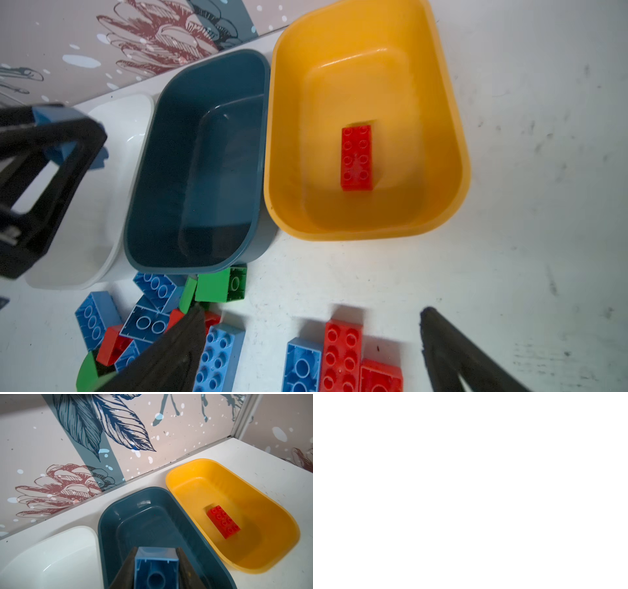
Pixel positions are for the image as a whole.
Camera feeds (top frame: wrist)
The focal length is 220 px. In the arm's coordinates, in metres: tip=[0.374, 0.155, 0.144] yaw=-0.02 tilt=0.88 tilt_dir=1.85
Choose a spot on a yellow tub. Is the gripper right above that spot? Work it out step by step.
Yellow tub: at (455, 143)
Spot straight below the gripper: (356, 298)
Offset right in the picture: about 0.092 m
Offset up in the picture: about 0.105 m
Picture right, in the arm's axes = (cos(yaw), sin(yaw)) = (cos(-0.02), sin(-0.02)) = (1.000, -0.020)
Picture up, in the arm's axes = (-sin(yaw), cos(yaw)) = (0.020, 1.000)
Move = offset right * picture right + offset up * picture up = 0.092 * (1.000, -0.020) + 0.105 * (0.020, 1.000) = (0.094, 0.103) m
Goal = tip + move = (0.374, 0.155) + (0.094, 0.103) = (0.468, 0.258) m
Distance to move = sqrt(0.094^2 + 0.103^2) = 0.139 m
Lined up (within 0.02 m)? 0.139 >= 0.02, so no
